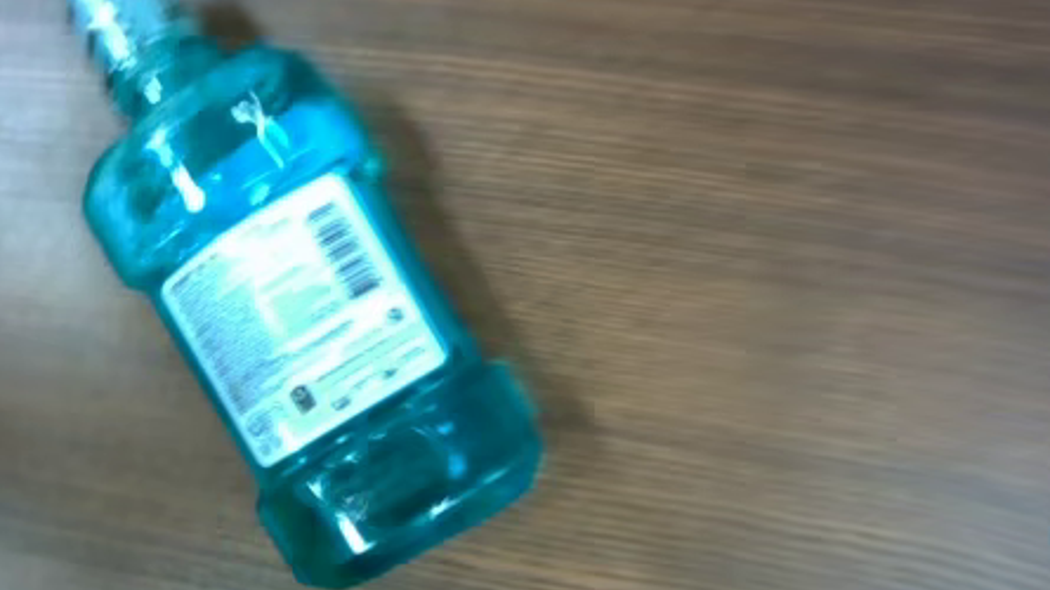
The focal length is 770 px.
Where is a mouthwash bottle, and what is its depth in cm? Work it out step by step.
Location: (241, 220)
Opposite edges: (161, 316), (381, 187)
Span in pixels = sqrt((381 - 161)^2 + (316 - 187)^2) = 255 px
Real span ≈ 6.7 cm
Depth = focal length * real span / span in pixels = 770 * 6.7 / 255 = 20.2 cm
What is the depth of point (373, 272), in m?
0.192
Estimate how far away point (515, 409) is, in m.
0.197
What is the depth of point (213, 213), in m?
0.191
